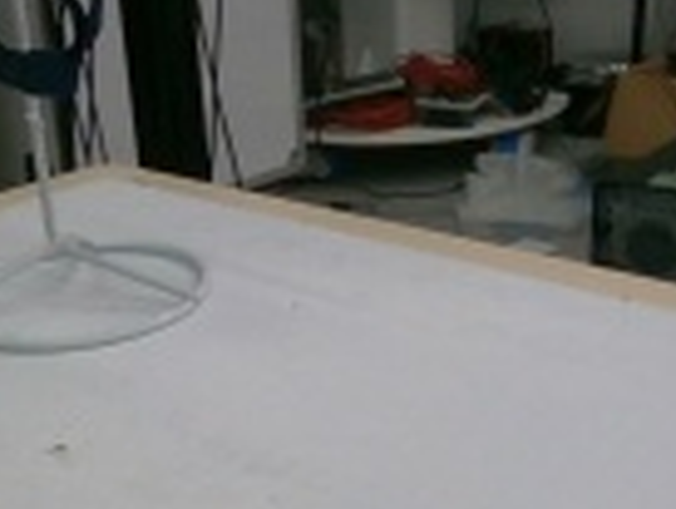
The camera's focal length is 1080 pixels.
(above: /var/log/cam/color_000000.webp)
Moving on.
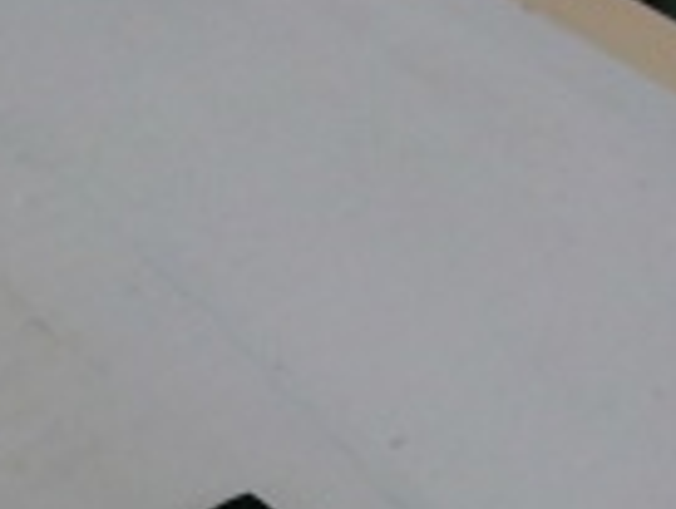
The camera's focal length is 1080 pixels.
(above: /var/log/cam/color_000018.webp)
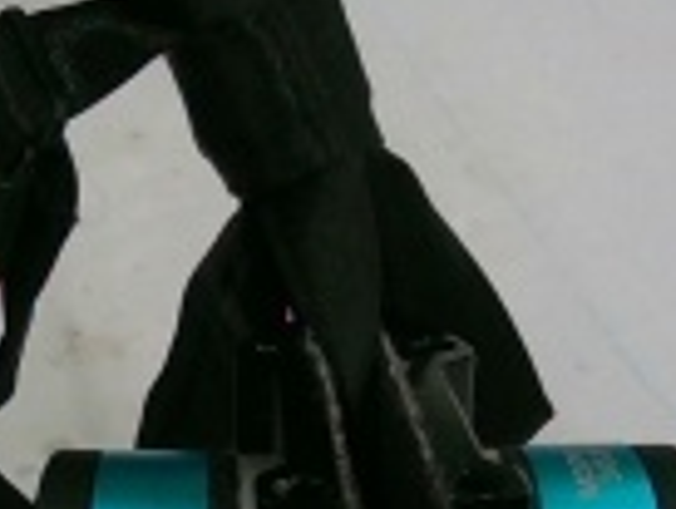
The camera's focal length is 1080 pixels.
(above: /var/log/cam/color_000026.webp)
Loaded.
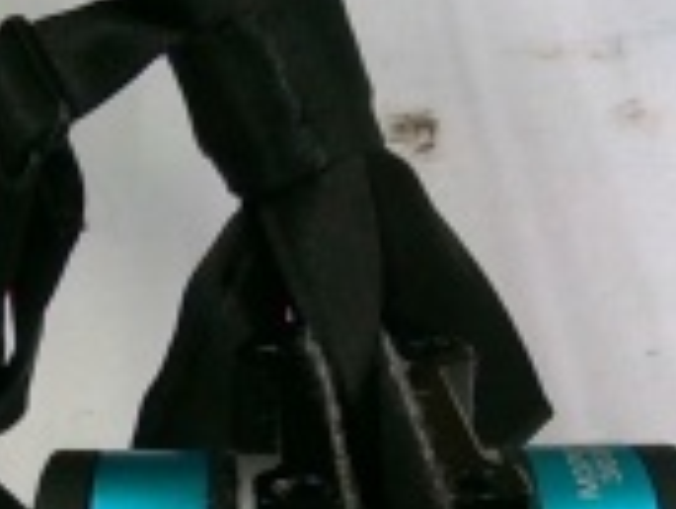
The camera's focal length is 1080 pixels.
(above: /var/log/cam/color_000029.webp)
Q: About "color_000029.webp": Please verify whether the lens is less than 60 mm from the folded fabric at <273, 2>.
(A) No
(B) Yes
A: (A) No
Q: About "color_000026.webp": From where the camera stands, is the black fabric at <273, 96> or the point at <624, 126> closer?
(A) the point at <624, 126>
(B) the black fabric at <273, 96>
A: (B) the black fabric at <273, 96>
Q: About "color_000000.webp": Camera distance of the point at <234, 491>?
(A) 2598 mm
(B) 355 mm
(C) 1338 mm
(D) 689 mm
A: (B) 355 mm
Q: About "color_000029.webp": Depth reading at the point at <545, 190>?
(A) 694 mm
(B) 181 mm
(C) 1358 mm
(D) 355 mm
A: (D) 355 mm
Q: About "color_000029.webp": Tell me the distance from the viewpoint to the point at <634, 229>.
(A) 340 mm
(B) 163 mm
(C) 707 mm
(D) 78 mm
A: (A) 340 mm
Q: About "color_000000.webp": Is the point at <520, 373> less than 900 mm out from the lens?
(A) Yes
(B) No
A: (A) Yes
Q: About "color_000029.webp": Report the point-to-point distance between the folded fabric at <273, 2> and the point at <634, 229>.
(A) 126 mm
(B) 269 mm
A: (B) 269 mm
